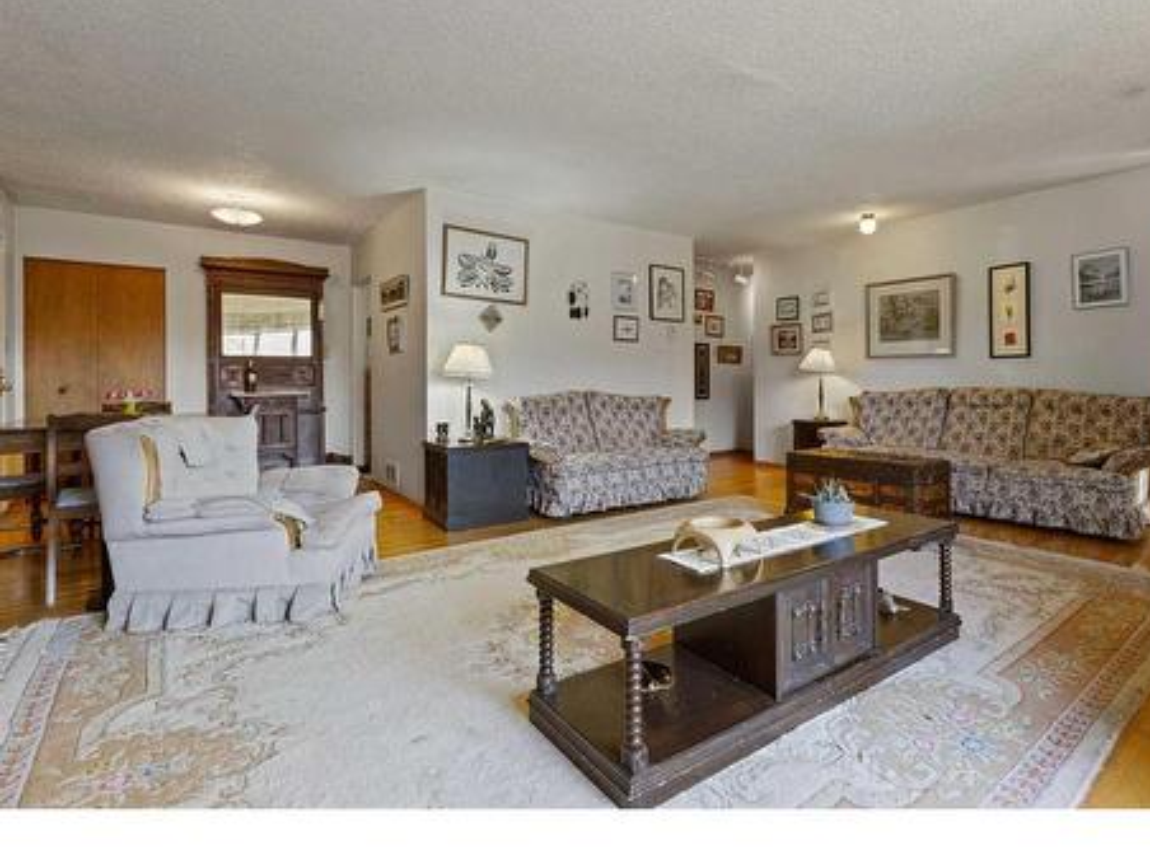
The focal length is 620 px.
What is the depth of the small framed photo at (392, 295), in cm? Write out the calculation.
Edge pixels: (394, 276), (394, 310)
True size ~ 29.7 cm
Apparent size = 310 - 276 = 34 px
Depth = focal length * true size / apparent size = 620 * 29.7 / 34 = 541.6 cm
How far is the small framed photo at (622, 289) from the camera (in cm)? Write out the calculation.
Edge pixels: (624, 271), (623, 313)
True size ~ 40.9 cm
Apparent size = sqrt((624 - 623)**2 + (313 - 271)**2) = 42 px
Depth = focal length * true size / apparent size = 620 * 40.9 / 42 = 603.8 cm
